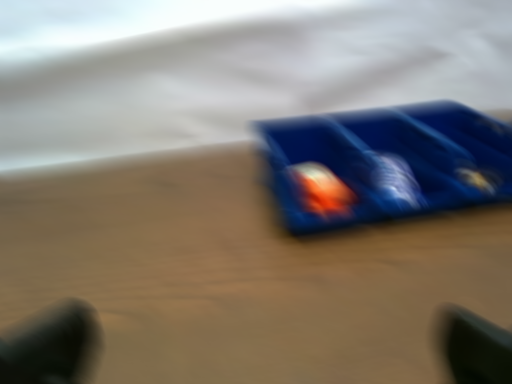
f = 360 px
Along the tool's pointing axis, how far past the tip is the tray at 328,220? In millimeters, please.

261 mm

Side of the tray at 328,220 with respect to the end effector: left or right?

Right

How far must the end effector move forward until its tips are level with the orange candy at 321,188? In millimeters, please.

295 mm

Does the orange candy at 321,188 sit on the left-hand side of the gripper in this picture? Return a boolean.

False

